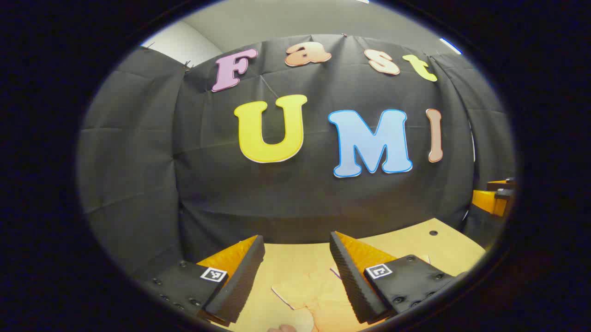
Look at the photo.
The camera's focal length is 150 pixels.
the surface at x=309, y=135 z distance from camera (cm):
63.5
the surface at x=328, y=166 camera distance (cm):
63.2
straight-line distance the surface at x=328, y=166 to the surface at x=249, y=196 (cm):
39.5
